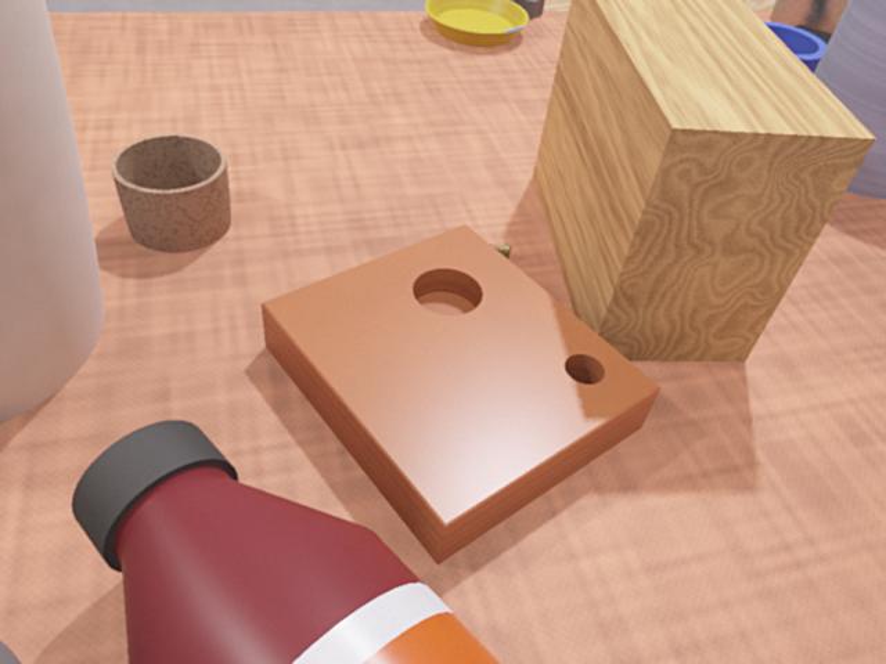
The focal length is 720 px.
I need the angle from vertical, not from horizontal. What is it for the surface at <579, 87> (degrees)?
0
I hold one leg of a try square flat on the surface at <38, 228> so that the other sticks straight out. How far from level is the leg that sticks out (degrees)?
4
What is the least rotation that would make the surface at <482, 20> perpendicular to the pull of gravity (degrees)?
0
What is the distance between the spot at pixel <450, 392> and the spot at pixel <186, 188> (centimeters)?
11
